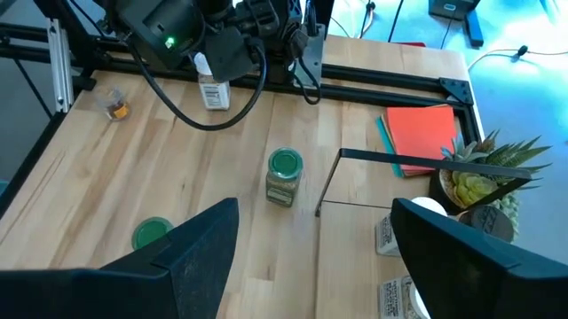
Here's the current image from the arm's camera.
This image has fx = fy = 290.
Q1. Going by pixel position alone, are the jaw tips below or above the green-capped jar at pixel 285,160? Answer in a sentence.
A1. The jaw tips appear below the green-capped jar at pixel 285,160 in the picture.

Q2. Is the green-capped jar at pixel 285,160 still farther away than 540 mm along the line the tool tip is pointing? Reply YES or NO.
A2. NO.

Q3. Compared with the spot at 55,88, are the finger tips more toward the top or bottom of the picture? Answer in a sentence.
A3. The finger tips are closer to the bottom edge than the spot at 55,88.

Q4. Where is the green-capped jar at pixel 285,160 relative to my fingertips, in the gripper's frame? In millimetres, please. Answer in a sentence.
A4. The hand-frame displacement from the fingertips to the green-capped jar at pixel 285,160 is 16 mm left, 74 mm down and 248 mm forward.

